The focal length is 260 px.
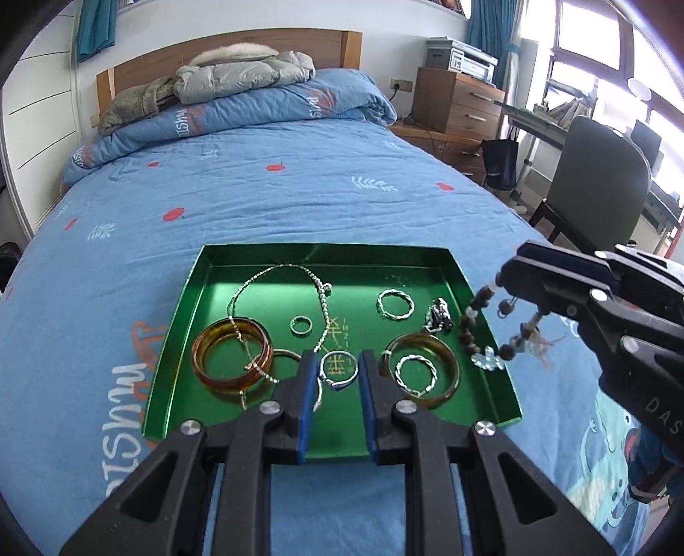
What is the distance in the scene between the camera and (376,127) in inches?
38.14

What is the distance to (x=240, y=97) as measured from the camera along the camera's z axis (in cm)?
78.6

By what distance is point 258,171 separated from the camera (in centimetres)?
52.3

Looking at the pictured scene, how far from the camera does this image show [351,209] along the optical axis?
1.391 ft

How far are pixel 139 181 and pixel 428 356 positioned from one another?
2.492ft

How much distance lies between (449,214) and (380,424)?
0.456 m

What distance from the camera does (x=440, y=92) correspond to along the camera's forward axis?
1.194 metres

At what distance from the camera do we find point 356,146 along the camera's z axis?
0.702 m

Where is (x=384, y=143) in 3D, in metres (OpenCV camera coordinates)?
(0.153, -0.476, 0.765)

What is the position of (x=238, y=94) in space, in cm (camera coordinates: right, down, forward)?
(-39.8, -77.0, 78.1)

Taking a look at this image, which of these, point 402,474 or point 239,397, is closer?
point 402,474

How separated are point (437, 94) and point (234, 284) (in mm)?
1701

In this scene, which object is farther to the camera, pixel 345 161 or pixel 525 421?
pixel 345 161

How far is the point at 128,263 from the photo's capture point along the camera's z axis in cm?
29.4

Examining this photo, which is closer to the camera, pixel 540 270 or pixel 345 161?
pixel 540 270

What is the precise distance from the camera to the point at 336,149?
0.662 meters

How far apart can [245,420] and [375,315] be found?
0.206m
